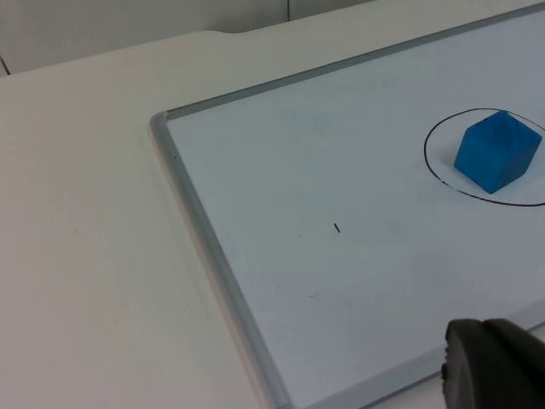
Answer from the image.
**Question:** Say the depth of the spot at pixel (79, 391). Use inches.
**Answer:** approximately 15.5 inches

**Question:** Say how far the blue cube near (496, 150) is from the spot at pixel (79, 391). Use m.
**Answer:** approximately 0.403 metres

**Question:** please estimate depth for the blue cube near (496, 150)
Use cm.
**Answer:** approximately 47.5 centimetres

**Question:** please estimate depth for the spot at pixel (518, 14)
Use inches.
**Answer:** approximately 28.6 inches

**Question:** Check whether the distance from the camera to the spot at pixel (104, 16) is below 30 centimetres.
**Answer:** no

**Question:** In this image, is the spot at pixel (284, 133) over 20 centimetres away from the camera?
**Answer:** yes

